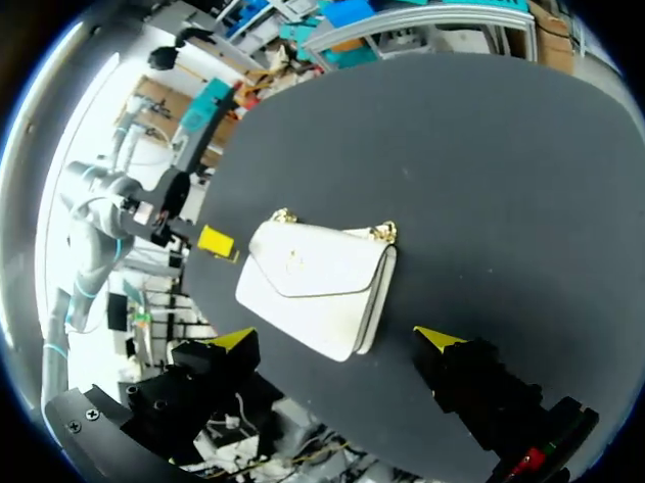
How far from point (477, 171) is point (189, 132), in centimetres? Digits only. Answer: 192.0
Can you tell how far point (477, 171) is from the camera, in centimetres? Digits only. Answer: 20.0
Find the distance between point (414, 321) and the camera. (in centimetres) Digits only. Answer: 20.8
Give me the difference in range between point (250, 423) and point (324, 174), the first being farther. (in centimetres) Digits only. Answer: 51.2
Point (250, 423) from point (414, 321), distance, in centimetres? Digits only. Answer: 125.2
Depth to point (193, 138), please. (in centimetres) Digits only. Answer: 121.7
I wonder if point (397, 144) is further away from the camera than point (189, 132). (Y/N) Answer: N
